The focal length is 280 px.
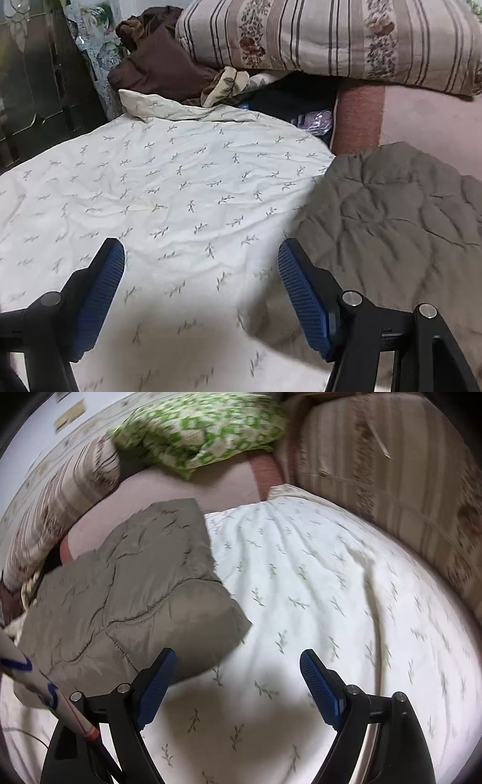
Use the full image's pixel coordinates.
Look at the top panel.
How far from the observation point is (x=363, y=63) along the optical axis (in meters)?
0.478

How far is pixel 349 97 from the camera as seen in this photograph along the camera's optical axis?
0.555 metres

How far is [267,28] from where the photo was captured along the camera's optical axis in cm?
51.4

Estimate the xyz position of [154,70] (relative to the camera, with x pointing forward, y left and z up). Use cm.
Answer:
(60.1, 20.4, 30.3)

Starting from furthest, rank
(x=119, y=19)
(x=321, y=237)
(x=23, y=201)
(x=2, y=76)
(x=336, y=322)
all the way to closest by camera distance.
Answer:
(x=119, y=19) → (x=2, y=76) → (x=23, y=201) → (x=321, y=237) → (x=336, y=322)

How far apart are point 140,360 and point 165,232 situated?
18.2 centimetres

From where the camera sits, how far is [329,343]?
6.9 cm

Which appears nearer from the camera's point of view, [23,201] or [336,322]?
[336,322]

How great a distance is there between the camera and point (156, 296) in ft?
0.917

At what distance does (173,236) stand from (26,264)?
20.8cm

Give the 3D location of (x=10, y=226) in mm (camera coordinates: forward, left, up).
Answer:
(324, 353, -58)

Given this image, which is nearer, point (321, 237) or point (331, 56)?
point (321, 237)

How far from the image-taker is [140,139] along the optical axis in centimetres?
55.5

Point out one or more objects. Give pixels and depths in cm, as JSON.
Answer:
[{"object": "white leaf-print sheet", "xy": [159, 193], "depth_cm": 43.6}]

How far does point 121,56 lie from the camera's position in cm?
81.2

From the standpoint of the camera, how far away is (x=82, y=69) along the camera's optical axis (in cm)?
79.3

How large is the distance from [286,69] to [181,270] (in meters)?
0.491

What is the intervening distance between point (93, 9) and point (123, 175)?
0.655 metres
